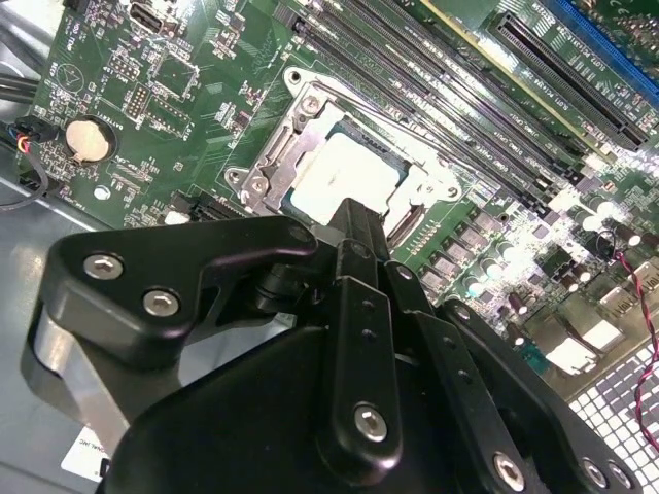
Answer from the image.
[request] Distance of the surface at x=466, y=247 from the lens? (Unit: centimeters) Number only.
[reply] 21.7
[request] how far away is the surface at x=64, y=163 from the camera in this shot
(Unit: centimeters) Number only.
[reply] 20.4
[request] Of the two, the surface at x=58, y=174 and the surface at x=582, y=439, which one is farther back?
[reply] surface at x=58, y=174
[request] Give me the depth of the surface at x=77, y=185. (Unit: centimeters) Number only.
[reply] 20.9
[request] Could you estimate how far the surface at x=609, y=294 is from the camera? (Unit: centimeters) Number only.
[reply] 21.4
